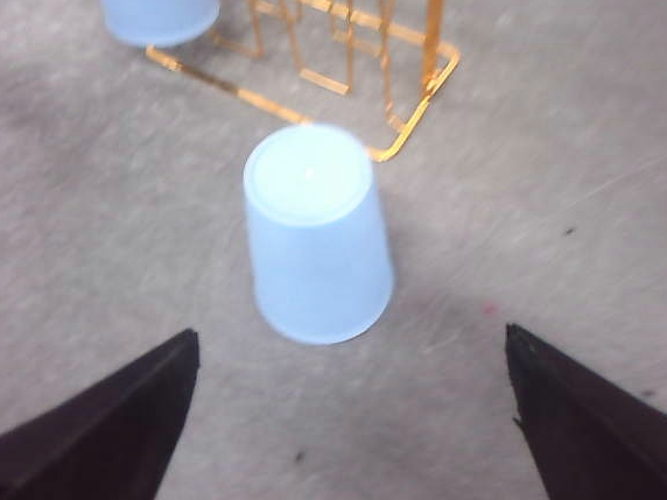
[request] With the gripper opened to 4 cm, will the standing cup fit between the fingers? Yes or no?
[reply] No
